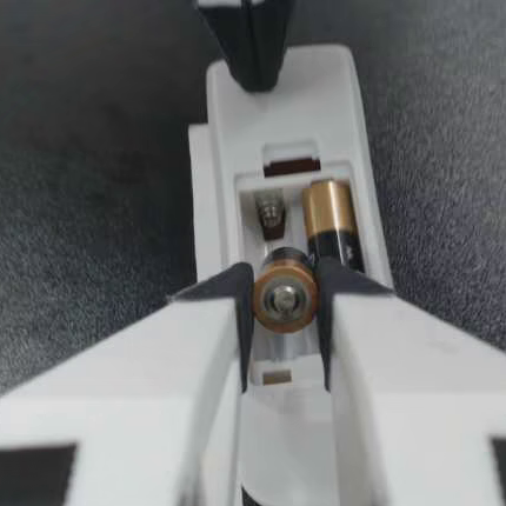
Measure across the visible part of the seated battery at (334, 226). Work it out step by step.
Physical size ≈ 1.3 cm
Endpoints: (306, 231), (355, 223)
Size in pixels = sqrt((355 - 306)^2 + (231 - 223)^2) = 50 px
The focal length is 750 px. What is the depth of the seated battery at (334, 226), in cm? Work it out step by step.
Distance = focal length * physical size / size in pixels = 750 * 1.3 / 50 = 19.5 cm
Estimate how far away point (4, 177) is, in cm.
24.4
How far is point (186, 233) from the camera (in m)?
0.228
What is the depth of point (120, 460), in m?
0.061
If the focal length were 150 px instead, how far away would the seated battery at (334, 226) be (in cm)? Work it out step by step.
Distance = focal length * physical size / size in pixels = 150 * 1.3 / 50 = 3.9 cm
